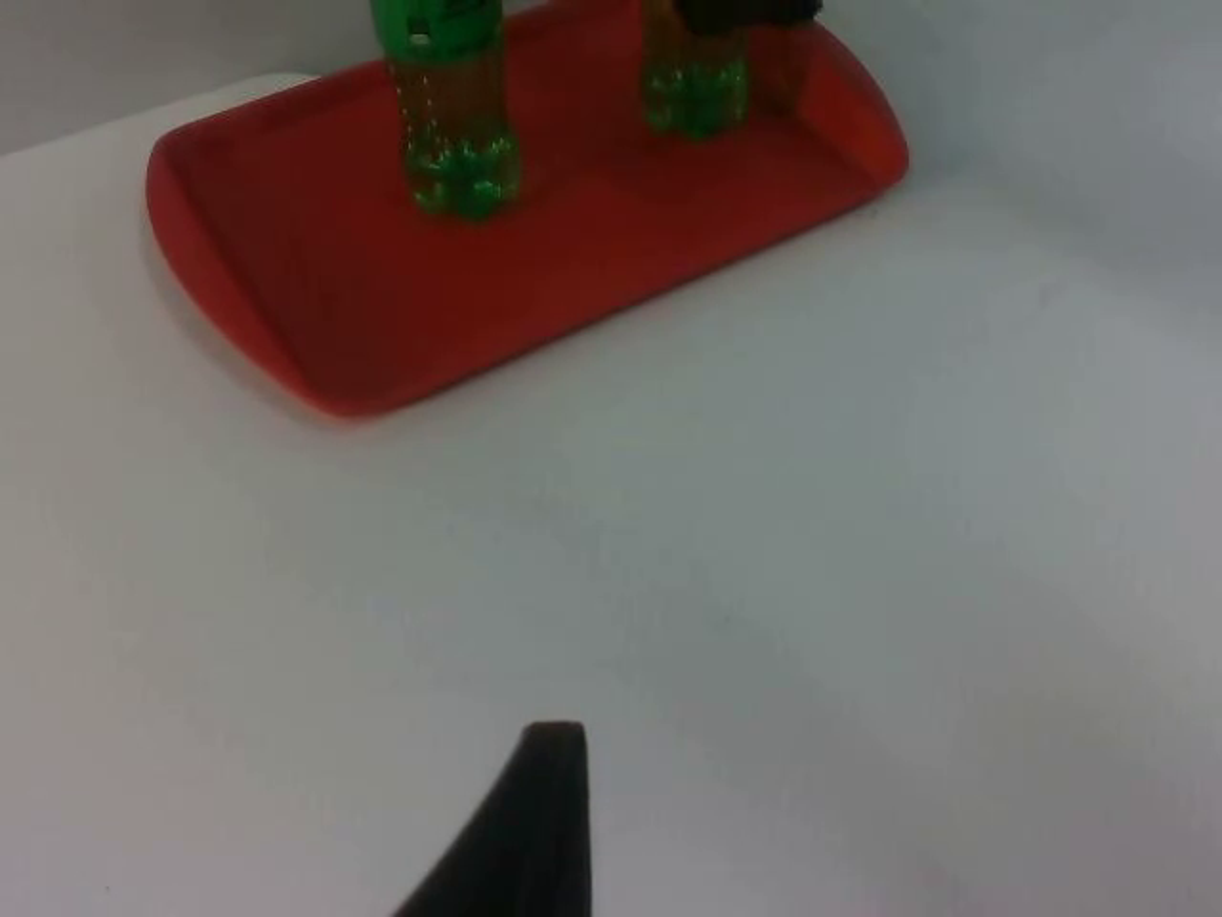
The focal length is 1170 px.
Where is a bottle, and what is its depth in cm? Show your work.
Location: (443, 46)
Endpoints: (401, 112), (505, 100)
Apparent span = √((505 - 401)² + (112 - 100)²) = 105 px
Physical span ≈ 5.1 cm
Distance from the camera = focal length · physical span / apparent span = 1170 · 5.1 / 105 = 56.8 cm
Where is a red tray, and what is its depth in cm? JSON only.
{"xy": [363, 300], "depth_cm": 57.4}
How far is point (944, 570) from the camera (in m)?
0.47
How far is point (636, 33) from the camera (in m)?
0.73
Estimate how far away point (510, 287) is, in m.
0.58
